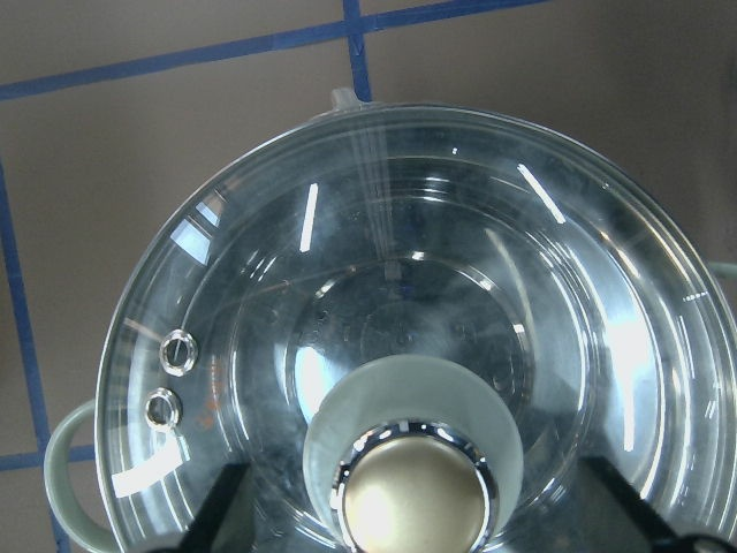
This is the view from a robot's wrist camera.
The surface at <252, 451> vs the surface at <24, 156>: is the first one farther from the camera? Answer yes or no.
no
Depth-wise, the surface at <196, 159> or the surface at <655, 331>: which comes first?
The surface at <655, 331> is the nearer one.
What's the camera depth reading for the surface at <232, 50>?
Depth: 0.33 m.
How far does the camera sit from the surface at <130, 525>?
About 0.20 m.
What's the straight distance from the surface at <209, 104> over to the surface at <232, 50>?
Approximately 0.04 m.
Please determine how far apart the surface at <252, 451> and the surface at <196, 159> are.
Close to 0.19 m.
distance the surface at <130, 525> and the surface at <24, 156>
0.26 m or so.
